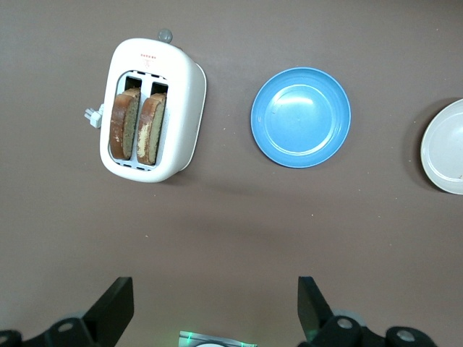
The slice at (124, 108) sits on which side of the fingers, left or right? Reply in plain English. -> Horizontally, the slice at (124, 108) is offset from the gripper to the left.
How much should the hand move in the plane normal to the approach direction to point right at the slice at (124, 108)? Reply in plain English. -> The alignment correction needed for the slice at (124, 108) in the gripper's own frame is 5.6in to the left and 5.4in up.
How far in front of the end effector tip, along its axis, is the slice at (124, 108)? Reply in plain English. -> Along the gripper's pointing direction, the slice at (124, 108) lies ahead of the fingertips by 9.4in.
